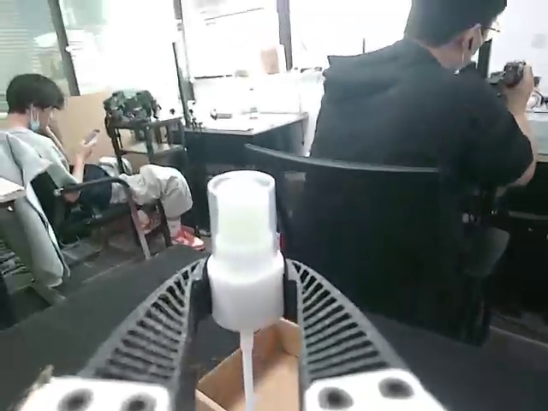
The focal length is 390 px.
Q: Distance from the surface at x=256, y=132 to the surface at x=258, y=20? Answer in meters.
A: 0.94 meters
Q: Depth to the surface at x=280, y=111, please. Answer in meters.
A: 2.40 meters
Q: Which sits closer to the camera, the surface at x=196, y=235 or the surface at x=428, y=162, in this frame?
A: the surface at x=428, y=162
Q: The surface at x=260, y=97 and the surface at x=256, y=132: which of them is farther from the lens?
A: the surface at x=260, y=97
Q: Can you tell how far the surface at x=443, y=351 is from the camera? Answer in meters.
A: 0.49 meters
Q: How far is the surface at x=443, y=351 located from the surface at x=260, y=97? Answer in meters.
A: 2.17 meters
Q: is the camera less than 5 meters away from the surface at x=258, y=20
A: yes
